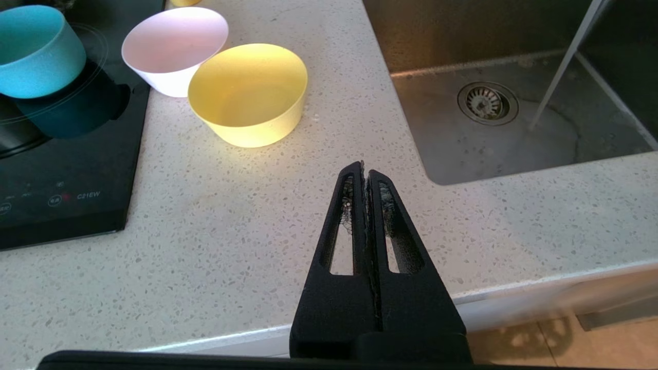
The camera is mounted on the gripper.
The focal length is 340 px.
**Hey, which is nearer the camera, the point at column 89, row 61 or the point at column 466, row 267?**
the point at column 466, row 267

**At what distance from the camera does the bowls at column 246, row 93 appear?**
38.6cm

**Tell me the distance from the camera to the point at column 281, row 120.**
32.0cm

